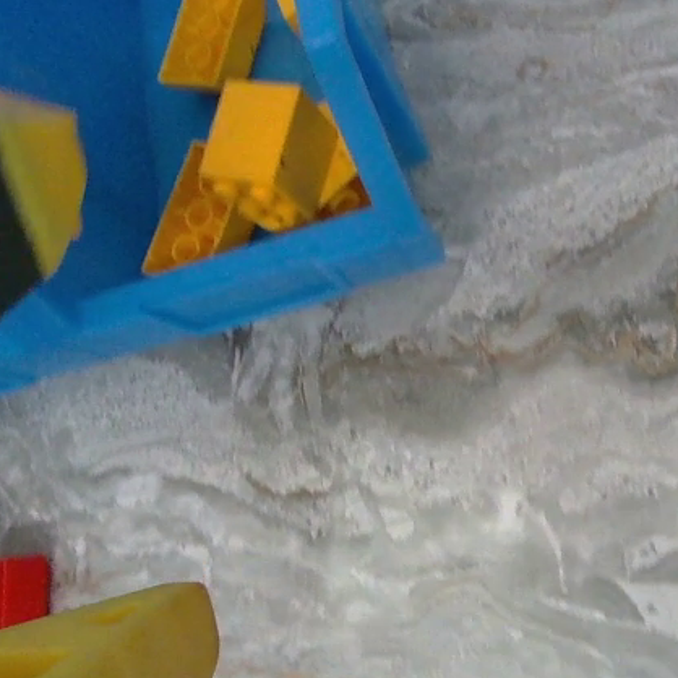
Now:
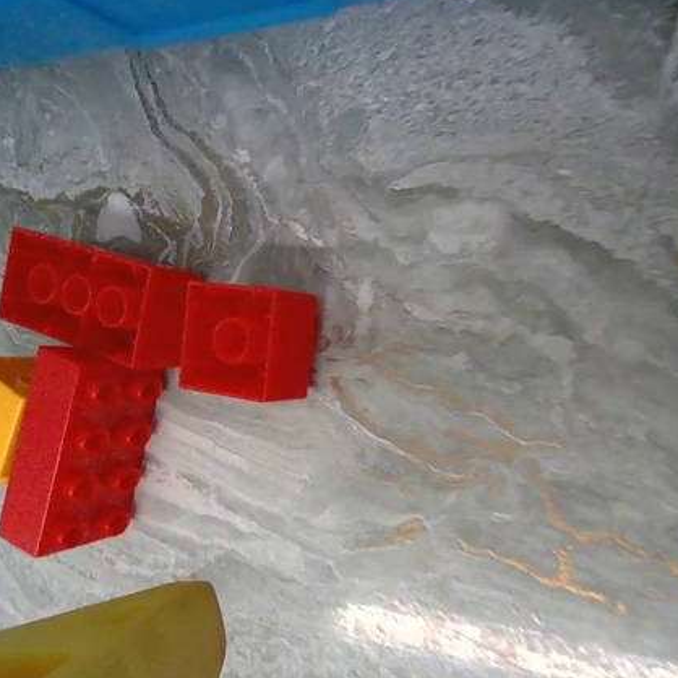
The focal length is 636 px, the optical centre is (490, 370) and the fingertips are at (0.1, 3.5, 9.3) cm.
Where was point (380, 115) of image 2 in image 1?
[80, 431]
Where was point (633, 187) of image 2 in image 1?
[226, 449]
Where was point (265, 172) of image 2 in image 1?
[8, 479]
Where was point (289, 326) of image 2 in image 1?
[22, 582]
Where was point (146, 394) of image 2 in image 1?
out of view
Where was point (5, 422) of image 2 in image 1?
out of view
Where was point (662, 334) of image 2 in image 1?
[253, 531]
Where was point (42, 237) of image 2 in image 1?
out of view
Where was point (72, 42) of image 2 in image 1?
out of view
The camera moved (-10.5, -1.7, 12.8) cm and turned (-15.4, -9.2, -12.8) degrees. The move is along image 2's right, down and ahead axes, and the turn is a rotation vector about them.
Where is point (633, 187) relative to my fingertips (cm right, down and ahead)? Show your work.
Same point in image 1: (226, 449)
Lens distortion: small
Corrected for the turn = (226, 449) rotated by (15.4, 9.2, 12.8) degrees = (345, 231)
Disparity in x = 345 - 633 = -288 px
Pixels from centre = 345 - 490 = -145 px
Depth = (focal length * move right - pixels from centre * move ahead) / disparity = (636 * (-10.5) - (-145) * 12.8) / (-288) = (-6678 - (-1856)) / (-288) = -4822 / (-288) = 16.7 cm
Right of the camera = (x - centre x) * depth / focal length = (633 - 490) * 16.7 / 636 = 3.8 cm
Down from the camera = (y - centre y) * depth / focal length = (187 - 370) * 16.7 / 636 = -4.8 cm
From the fingertips = (right, down, depth) - fingertips = (3.8, -4.8, 16.7) - (0.1, 3.5, 9.3) = (3.7, -8.3, 7.4) cm
Between the fingers? no
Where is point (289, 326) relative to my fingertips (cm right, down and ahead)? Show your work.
Same point in image 1: (22, 582)
Lens distortion: too large to triangulate
Depth: about 18.0 cm
Right of the camera = (x - centre x) * depth / focal length = (289 - 490) * 18.0 / 636 = -5.7 cm
Down from the camera = (y - centre y) * depth / focal length = (326 - 370) * 18.0 / 636 = -1.2 cm
From the fingertips = (right, down, depth) - fingertips = (-5.7, -1.2, 18.0) - (0.1, 3.5, 9.3) = (-5.8, -4.7, 8.7) cm
Between the fingers? no
